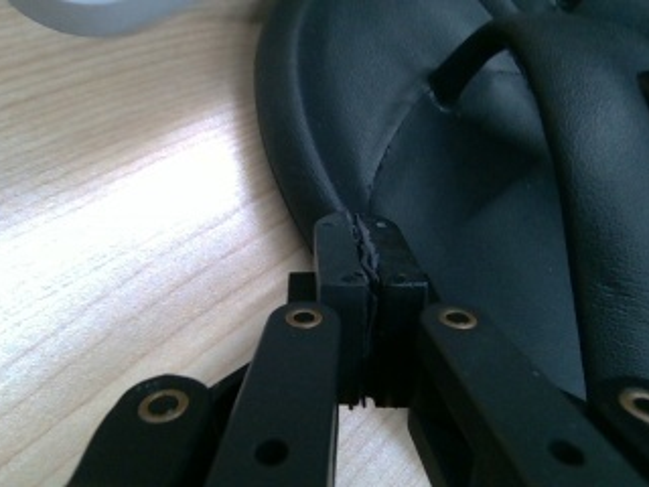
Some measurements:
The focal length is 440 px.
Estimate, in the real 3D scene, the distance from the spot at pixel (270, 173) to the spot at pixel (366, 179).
Approximately 3.2 cm.
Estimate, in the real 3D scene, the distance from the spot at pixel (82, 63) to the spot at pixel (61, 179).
Approximately 3.4 cm.
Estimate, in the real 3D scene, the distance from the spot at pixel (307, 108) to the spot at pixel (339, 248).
Approximately 5.1 cm.
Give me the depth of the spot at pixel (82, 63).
Approximately 11.6 cm.
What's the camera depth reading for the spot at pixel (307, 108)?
Approximately 12.1 cm.
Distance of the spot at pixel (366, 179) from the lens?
Approximately 11.5 cm.
